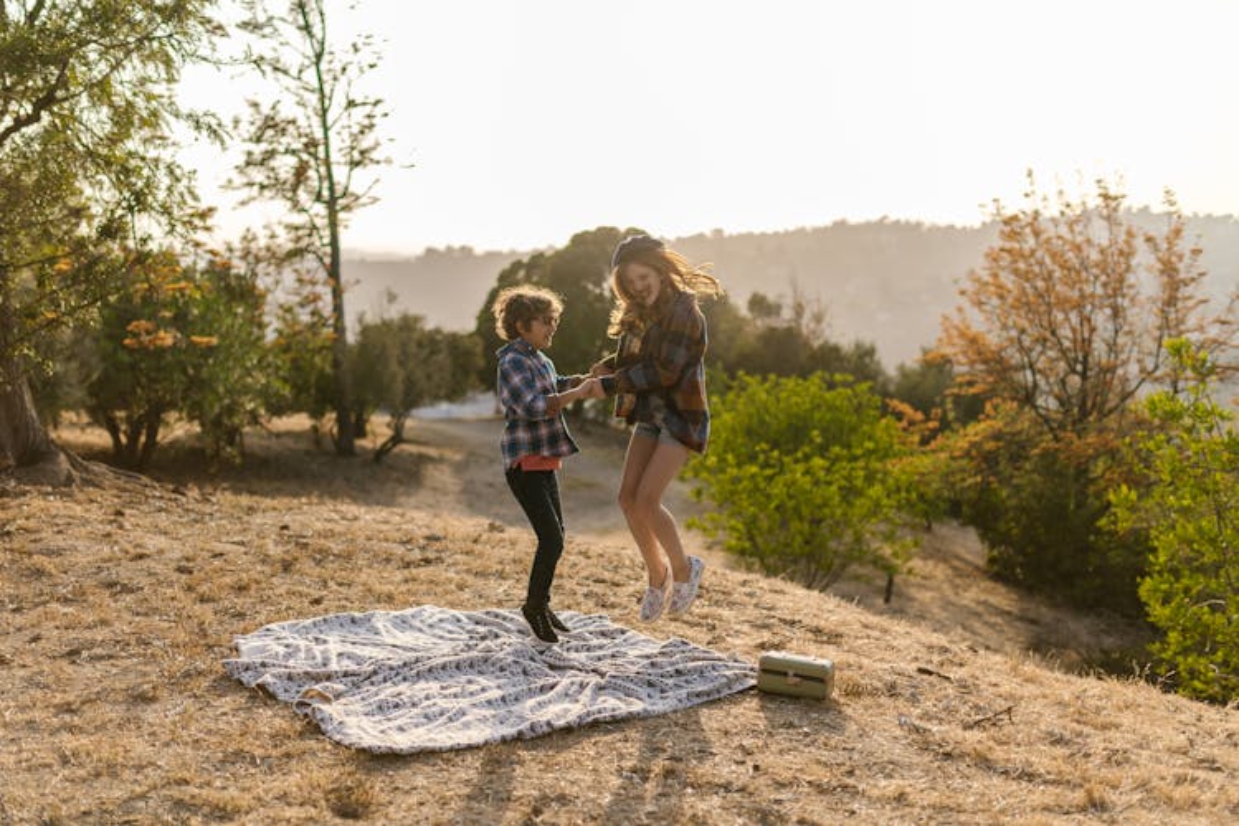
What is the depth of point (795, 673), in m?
4.81
